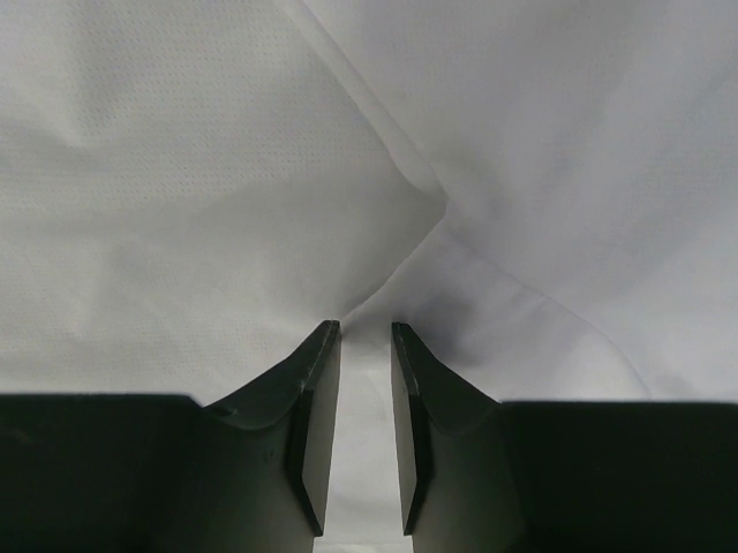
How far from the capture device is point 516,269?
0.149 metres

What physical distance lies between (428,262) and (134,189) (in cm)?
9.0

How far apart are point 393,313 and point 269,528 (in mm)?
102

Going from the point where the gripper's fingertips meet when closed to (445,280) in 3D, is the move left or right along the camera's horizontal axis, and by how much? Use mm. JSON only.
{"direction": "right", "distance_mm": 28}

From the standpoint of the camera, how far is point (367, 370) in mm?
174

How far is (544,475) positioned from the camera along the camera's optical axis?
0.031m

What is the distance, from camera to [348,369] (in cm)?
17.4

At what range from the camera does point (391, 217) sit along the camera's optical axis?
0.136 metres

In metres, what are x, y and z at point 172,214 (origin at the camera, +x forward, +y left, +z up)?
(0.132, 0.058, 0.018)

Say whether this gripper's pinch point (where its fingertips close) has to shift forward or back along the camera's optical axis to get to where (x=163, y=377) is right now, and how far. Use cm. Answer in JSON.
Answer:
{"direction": "forward", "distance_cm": 2.3}

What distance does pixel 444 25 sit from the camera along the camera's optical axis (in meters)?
0.106

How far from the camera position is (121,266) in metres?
0.142

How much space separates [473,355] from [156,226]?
0.390 ft

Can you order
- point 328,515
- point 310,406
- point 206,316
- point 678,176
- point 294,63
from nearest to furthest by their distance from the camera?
point 310,406
point 294,63
point 678,176
point 206,316
point 328,515

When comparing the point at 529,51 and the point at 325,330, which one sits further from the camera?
the point at 325,330

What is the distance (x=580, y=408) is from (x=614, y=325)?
0.151 metres

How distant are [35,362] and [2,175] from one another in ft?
0.251

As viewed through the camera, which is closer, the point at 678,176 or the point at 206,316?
the point at 678,176

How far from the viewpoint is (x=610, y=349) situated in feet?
0.569

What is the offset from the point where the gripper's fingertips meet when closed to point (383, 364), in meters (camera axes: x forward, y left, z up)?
(0.024, -0.008, -0.016)

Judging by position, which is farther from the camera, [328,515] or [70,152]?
[328,515]

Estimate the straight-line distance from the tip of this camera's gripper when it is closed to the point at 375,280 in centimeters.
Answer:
1.7

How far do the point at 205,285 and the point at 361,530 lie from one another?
0.180 meters

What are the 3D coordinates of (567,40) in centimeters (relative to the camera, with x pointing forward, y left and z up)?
(10.9, -4.8, 5.8)

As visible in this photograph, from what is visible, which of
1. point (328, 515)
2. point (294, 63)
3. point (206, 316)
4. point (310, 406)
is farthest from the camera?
point (328, 515)

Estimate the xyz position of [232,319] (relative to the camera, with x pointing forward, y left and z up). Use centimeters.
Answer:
(15.7, 4.8, -1.5)

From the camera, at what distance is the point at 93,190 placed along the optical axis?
0.127 metres
